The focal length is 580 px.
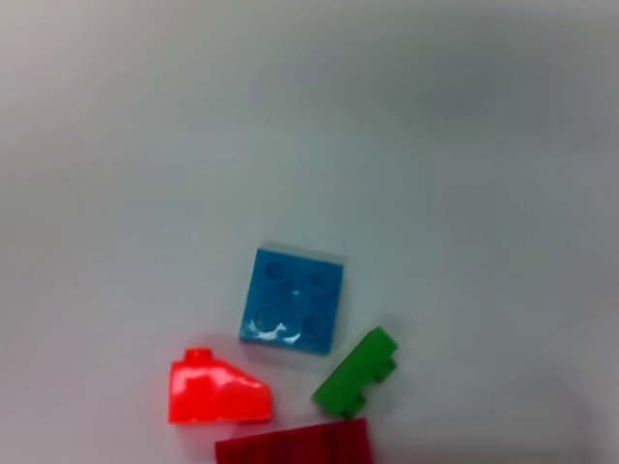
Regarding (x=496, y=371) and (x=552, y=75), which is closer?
(x=496, y=371)

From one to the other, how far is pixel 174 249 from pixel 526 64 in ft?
0.53

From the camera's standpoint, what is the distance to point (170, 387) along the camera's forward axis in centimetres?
18.4

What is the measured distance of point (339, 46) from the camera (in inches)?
9.39

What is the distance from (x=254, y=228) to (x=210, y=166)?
29mm

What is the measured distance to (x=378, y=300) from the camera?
21.1 cm

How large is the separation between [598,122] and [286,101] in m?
0.13

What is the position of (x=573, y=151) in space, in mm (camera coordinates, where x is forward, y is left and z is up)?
(234, -102, 33)

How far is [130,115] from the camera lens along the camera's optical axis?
22.2 centimetres

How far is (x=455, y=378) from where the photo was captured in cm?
20.6

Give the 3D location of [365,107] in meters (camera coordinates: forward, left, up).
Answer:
(0.232, -0.020, 0.050)

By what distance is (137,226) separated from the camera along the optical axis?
0.689 ft

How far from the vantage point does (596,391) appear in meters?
0.21

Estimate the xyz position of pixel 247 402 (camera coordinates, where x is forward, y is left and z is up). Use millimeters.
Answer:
(185, 21, -53)

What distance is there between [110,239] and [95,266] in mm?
11

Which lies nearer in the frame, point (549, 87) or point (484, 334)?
point (484, 334)

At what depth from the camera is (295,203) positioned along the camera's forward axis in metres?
0.22

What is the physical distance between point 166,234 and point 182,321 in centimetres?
3.2

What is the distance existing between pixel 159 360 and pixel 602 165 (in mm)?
183

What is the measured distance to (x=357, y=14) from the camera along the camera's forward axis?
0.799 feet
